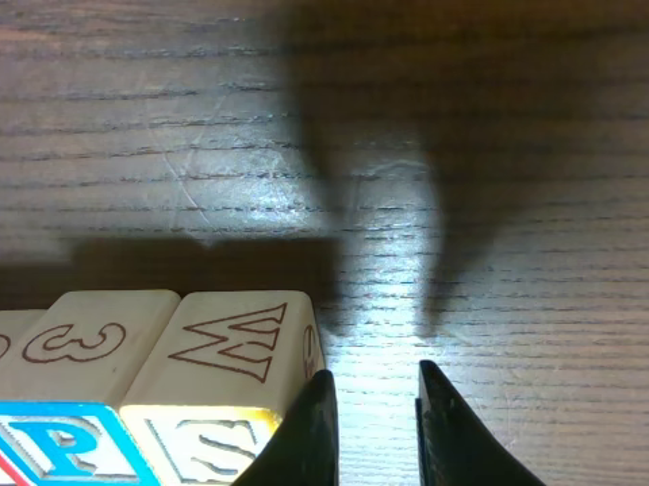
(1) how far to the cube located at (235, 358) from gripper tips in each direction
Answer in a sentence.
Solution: The move is 2.3 cm left, 1.7 cm up and 0.7 cm back.
